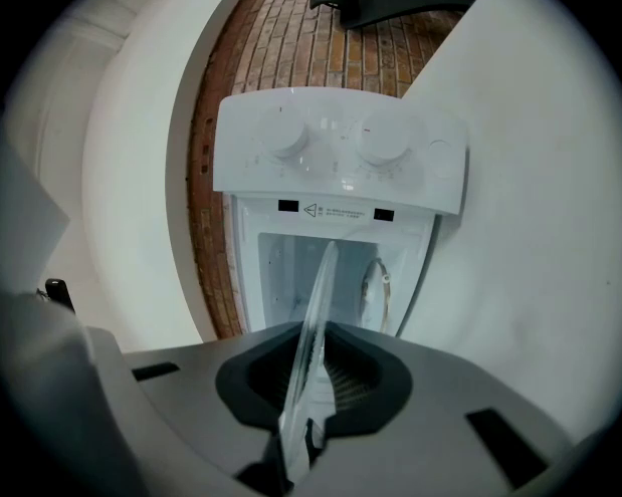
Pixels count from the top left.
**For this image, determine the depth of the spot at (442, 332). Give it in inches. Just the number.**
5.5

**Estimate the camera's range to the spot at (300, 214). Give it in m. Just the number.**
0.164

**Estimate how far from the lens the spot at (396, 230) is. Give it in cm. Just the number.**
16.0

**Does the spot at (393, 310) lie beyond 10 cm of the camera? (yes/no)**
yes

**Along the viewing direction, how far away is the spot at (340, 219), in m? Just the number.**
0.161

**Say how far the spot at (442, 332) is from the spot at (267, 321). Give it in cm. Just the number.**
24.8

